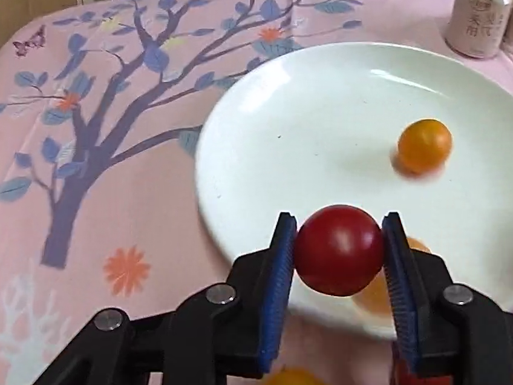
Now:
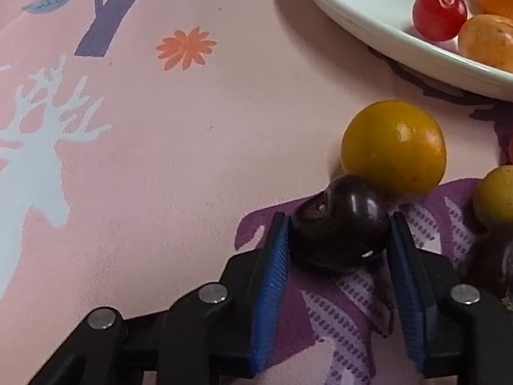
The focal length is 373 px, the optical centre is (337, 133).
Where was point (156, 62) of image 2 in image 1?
[106, 284]
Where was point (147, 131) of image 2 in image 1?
hidden
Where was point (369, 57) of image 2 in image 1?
hidden
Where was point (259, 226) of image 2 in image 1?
out of view
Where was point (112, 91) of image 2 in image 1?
[76, 310]
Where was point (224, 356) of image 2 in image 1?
on the gripper
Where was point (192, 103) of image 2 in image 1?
hidden
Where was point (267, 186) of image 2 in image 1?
out of view
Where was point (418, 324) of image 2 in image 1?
on the gripper
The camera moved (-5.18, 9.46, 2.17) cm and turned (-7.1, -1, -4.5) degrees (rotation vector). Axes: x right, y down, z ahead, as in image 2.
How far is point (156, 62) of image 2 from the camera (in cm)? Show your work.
In image 1: (106, 284)
Lens distortion: too large to triangulate
Estimated depth ≈ 17.4 cm
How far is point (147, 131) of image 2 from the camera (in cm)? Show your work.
In image 1: hidden, so can't triangulate
Estimated depth ≈ 14.8 cm
